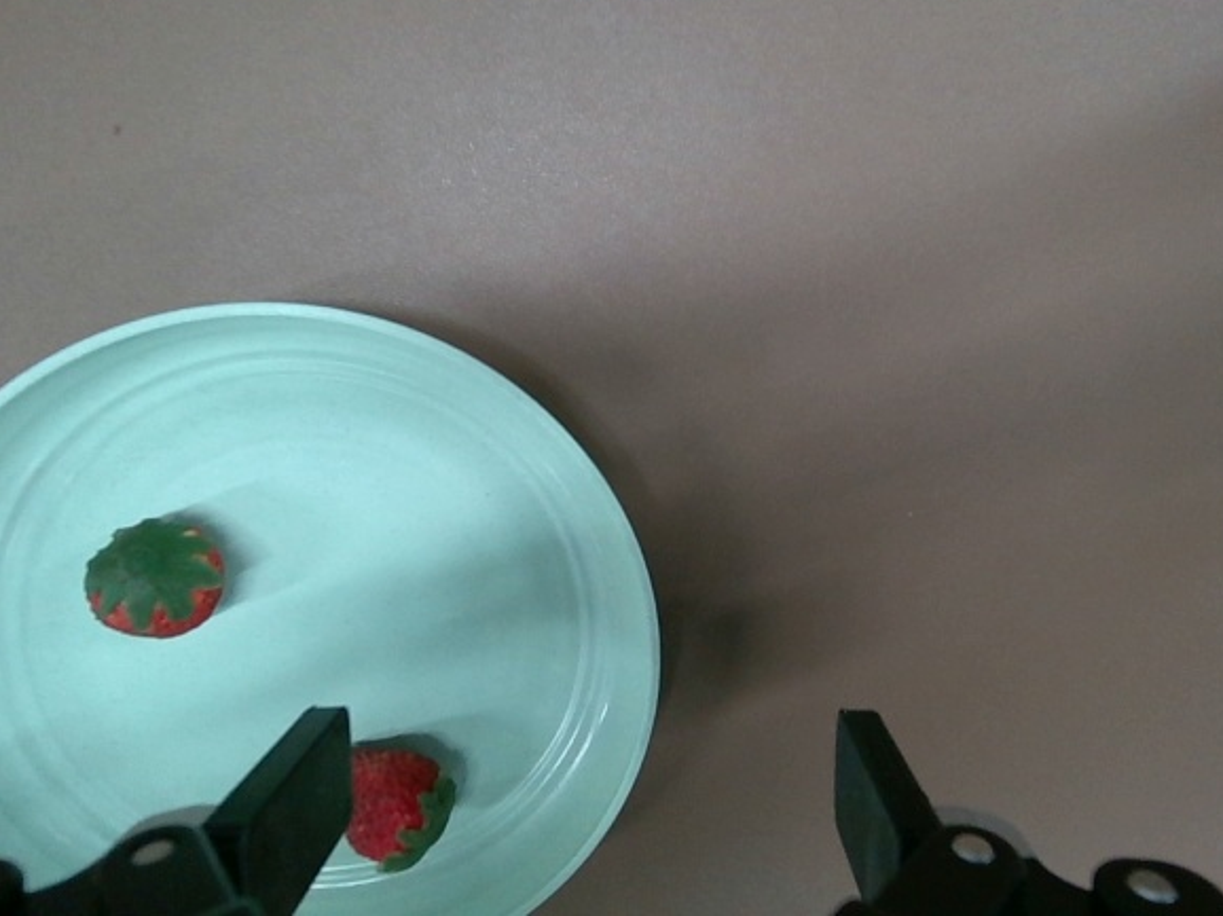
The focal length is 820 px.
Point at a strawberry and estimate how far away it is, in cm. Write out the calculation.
Pixel: (155, 582)
Opposite edges: (154, 519), (154, 637)
Span in pixels = 637 - 519 = 118 px
Real span ≈ 3.0 cm
Depth = focal length · real span / span in pixels = 820 · 3.0 / 118 = 20.8 cm
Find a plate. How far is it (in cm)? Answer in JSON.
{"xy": [432, 551], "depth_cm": 23.2}
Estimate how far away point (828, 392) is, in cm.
24.3
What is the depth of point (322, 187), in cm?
21.9
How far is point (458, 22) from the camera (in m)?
0.215
